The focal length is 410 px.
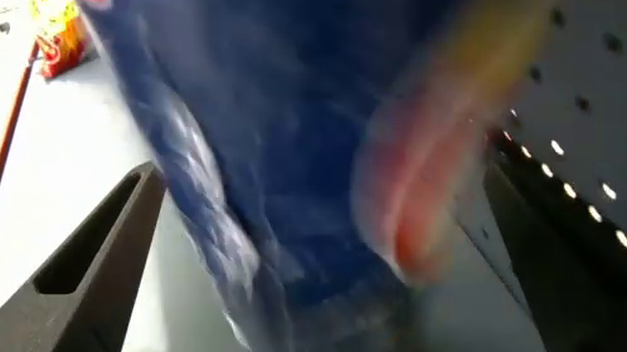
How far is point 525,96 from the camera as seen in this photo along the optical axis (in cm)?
19.3

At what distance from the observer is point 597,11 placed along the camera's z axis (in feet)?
0.497

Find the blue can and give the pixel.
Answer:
[305,150]

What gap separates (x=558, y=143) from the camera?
0.186m

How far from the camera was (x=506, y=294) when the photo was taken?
0.207 metres

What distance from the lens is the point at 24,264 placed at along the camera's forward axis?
0.252 meters

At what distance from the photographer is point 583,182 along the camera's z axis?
0.182 m

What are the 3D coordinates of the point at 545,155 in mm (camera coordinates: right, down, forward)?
(105, -9, 195)

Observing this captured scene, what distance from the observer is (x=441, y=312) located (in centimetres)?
20.5

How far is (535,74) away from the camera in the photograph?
188 mm
